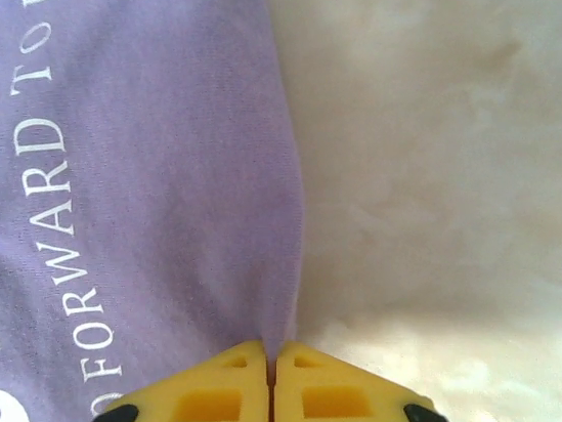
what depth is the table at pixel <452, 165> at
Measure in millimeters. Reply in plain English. Along the camera's viewing axis, the table at pixel <452, 165> is 110 millimeters out.
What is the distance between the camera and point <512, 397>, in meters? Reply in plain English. Point <512, 397> lies at roughly 0.114 meters from the camera.
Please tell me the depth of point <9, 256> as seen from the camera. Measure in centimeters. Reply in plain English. From where the picture was taken, point <9, 256> is about 11.9 centimeters away.
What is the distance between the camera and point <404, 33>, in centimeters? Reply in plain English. In this image, the depth of point <404, 33> is roughly 10.8 centimeters.
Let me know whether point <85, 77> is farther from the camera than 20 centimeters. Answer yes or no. no
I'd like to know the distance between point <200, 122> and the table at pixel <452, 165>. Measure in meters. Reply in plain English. Measured point to point, point <200, 122> and the table at pixel <452, 165> are 0.070 meters apart.
